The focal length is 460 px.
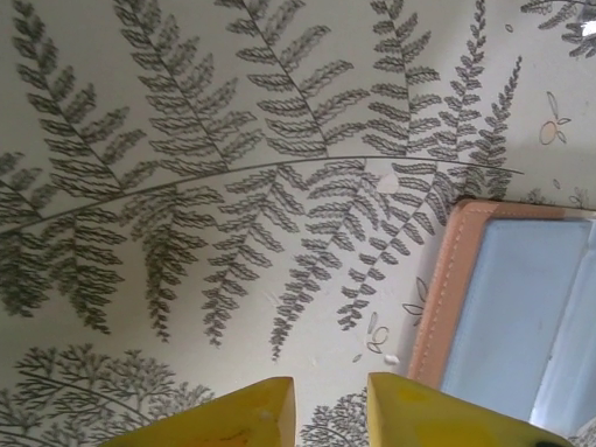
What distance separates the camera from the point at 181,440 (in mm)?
71

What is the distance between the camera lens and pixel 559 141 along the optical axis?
5.97 inches

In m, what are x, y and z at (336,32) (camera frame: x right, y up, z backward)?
(0.009, 0.043, -0.101)

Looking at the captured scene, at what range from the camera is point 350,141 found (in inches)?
4.39

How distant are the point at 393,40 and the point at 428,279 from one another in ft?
0.234

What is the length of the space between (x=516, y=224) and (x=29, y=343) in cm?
13.1

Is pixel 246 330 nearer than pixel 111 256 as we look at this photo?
No

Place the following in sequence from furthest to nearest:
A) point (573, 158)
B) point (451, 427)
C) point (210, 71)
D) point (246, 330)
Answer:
point (573, 158)
point (246, 330)
point (210, 71)
point (451, 427)

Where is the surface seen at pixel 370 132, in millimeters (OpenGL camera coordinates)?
(18, 23, -113)

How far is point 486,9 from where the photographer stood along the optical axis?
0.120 m

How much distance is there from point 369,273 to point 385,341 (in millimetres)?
26

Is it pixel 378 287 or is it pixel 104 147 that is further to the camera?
pixel 378 287

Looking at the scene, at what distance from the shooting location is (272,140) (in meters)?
0.102

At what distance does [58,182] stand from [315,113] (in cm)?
5.5

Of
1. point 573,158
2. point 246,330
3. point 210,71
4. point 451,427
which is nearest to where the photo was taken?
point 451,427

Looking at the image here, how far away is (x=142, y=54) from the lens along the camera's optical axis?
0.279ft

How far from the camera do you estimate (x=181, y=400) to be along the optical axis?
0.110 m

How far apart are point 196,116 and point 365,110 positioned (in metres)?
0.042

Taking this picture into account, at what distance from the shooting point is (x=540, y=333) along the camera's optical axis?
0.525ft

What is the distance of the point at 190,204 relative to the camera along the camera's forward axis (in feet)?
0.319

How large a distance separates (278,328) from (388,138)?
5.7cm

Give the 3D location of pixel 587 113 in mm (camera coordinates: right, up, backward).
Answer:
(102, 39, -155)

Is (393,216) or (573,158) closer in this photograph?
(393,216)
